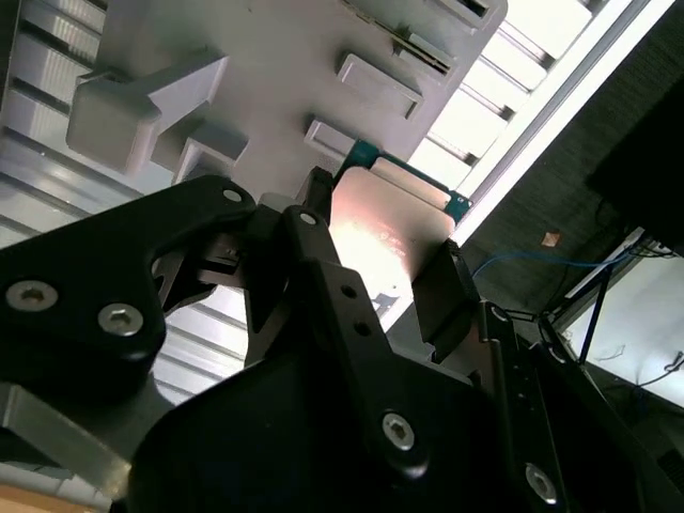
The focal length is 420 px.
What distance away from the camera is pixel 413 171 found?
151 mm

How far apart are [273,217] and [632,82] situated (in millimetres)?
1300

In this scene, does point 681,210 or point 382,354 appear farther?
point 681,210

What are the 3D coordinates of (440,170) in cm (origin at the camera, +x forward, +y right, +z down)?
(32.1, 7.6, -6.4)

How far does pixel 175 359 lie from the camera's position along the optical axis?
0.427 meters

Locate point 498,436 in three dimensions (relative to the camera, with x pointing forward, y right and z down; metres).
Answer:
(0.076, 0.028, 0.033)

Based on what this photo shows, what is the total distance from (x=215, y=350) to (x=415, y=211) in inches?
13.05

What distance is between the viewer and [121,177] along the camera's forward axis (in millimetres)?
325

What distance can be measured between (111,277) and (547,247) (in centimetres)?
145.3

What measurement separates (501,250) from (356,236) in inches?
51.40

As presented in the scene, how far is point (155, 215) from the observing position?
8.9 cm

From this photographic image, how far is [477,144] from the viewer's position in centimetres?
31.0

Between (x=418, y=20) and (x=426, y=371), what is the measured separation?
24.4cm

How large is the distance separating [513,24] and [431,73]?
66 millimetres

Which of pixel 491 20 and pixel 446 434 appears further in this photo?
pixel 491 20

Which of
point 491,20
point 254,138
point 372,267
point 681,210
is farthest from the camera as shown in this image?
point 681,210

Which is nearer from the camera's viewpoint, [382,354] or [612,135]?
[382,354]

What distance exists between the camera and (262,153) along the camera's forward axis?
308mm

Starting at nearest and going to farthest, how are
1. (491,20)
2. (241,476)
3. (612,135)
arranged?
(241,476) < (491,20) < (612,135)

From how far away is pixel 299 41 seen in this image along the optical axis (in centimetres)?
26.8

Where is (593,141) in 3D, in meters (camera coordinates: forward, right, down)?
(1.157, 0.698, -0.311)

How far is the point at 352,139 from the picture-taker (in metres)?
0.293

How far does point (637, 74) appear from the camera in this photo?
1.063m
